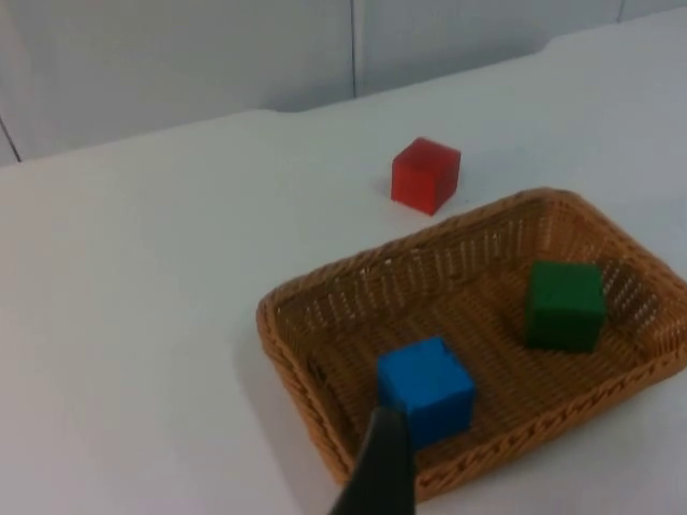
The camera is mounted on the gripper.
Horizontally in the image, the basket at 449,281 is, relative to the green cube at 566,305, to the left.
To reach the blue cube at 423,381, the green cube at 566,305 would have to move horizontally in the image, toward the left.
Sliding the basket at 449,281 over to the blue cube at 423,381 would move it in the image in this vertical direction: down.
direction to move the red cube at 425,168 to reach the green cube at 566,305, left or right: right
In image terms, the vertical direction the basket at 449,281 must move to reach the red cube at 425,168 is up.
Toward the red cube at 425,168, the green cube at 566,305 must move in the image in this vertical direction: up.
